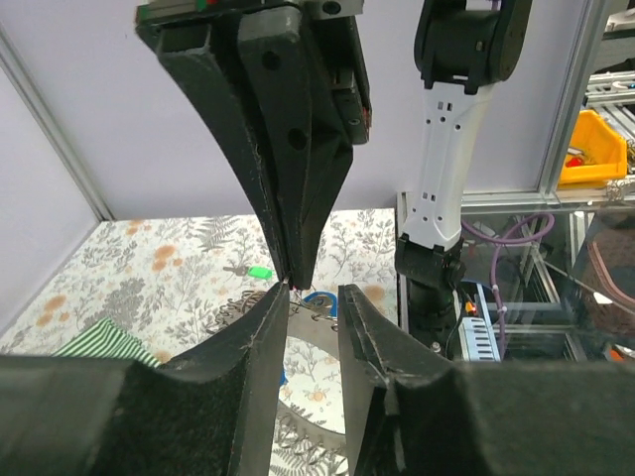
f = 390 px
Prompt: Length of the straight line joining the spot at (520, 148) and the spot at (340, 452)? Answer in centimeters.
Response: 63.3

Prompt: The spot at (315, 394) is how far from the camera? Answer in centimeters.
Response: 52.2

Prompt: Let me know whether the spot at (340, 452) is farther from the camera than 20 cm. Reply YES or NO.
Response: YES

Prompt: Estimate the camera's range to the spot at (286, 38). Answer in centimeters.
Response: 11.5

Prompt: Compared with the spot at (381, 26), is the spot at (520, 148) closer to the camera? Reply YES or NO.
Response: NO

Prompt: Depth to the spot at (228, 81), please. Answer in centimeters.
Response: 13.1

